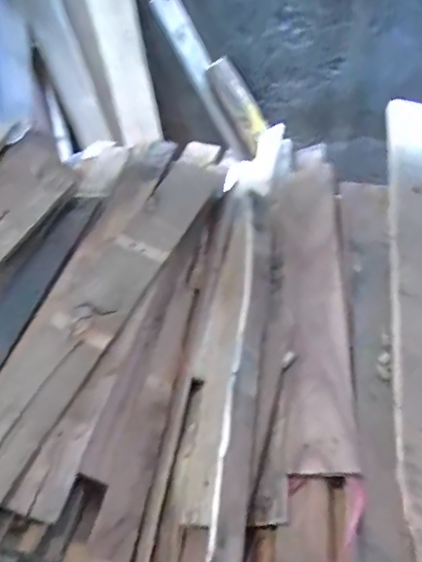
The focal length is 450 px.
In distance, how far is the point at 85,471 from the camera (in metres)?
0.81

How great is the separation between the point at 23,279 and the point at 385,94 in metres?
1.55

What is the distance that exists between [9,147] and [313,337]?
957 millimetres

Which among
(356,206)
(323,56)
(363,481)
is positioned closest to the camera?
(363,481)

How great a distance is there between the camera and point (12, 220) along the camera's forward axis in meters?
1.08

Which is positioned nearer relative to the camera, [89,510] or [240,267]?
[89,510]

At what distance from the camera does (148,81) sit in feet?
6.24

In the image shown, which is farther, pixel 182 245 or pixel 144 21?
pixel 144 21

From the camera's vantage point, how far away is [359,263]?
99.9 cm

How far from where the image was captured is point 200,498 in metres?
0.77

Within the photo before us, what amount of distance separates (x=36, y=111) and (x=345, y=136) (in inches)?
54.58

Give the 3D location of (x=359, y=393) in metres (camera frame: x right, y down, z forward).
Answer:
(0.264, 0.201, 0.804)

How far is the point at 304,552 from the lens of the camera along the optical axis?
0.70 meters

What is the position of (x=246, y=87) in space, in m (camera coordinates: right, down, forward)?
(0.154, -0.829, 1.937)

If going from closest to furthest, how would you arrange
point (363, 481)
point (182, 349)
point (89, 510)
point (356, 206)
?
point (363, 481) < point (89, 510) < point (182, 349) < point (356, 206)

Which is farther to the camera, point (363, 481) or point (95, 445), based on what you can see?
point (95, 445)

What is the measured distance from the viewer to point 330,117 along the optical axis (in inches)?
77.07

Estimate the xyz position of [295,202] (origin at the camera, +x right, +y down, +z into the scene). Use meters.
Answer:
(0.226, -0.210, 1.202)

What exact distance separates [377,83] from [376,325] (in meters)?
1.28

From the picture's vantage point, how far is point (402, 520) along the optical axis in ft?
2.21

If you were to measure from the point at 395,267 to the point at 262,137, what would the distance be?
697 mm

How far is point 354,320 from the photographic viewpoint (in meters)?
0.91

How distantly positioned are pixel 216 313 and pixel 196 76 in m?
1.28
